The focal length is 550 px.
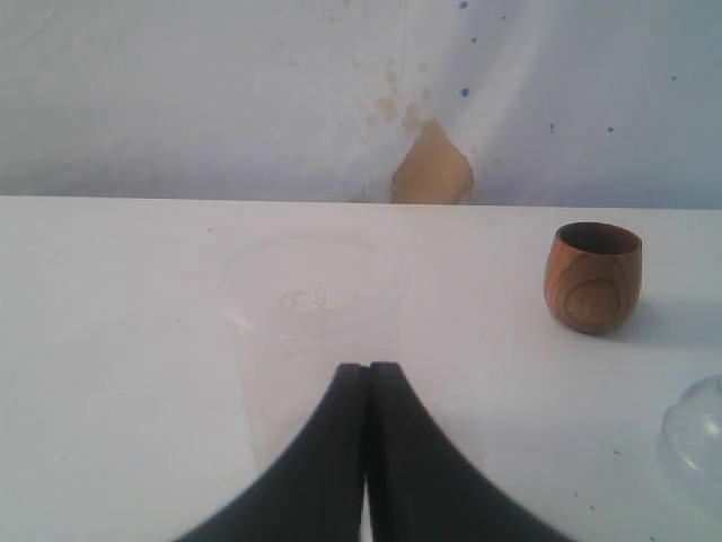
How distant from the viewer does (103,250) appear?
0.628 meters

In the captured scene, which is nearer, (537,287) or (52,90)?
(537,287)

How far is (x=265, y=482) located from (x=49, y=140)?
0.851m

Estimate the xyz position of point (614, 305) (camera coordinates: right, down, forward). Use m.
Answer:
(0.203, 0.047, 0.447)

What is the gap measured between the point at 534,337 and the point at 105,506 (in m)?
0.333

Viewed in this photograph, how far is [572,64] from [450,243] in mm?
279

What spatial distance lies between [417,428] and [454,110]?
0.689 m

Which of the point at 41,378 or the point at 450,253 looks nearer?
the point at 41,378

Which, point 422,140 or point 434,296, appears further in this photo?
point 422,140

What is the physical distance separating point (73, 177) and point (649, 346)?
0.762 m

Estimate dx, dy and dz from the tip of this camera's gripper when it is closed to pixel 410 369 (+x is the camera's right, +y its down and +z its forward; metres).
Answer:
(0.037, 0.063, 0.310)

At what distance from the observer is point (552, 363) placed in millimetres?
434

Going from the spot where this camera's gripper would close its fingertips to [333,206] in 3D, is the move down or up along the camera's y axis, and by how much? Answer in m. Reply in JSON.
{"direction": "up", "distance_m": 0.087}

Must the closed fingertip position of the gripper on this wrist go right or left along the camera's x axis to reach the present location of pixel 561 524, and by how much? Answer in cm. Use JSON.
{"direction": "right", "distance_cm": 10.9}

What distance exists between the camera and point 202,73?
73.5 cm

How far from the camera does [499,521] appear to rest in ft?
0.209

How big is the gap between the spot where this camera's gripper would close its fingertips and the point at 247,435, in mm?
278

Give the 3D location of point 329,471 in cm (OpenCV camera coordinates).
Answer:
(-0.4, 3.0, 7.5)

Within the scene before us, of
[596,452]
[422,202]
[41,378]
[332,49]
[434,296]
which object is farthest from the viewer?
[422,202]

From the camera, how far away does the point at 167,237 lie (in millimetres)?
655

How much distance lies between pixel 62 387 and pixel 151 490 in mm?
135

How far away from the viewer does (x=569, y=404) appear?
393mm

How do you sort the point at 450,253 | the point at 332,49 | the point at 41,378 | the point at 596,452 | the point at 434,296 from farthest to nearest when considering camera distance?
the point at 332,49
the point at 450,253
the point at 434,296
the point at 41,378
the point at 596,452

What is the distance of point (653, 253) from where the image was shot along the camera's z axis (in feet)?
1.985

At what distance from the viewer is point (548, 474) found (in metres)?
0.339

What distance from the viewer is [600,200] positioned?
2.506 ft

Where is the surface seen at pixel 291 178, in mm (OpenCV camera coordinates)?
(-97, -97, 793)
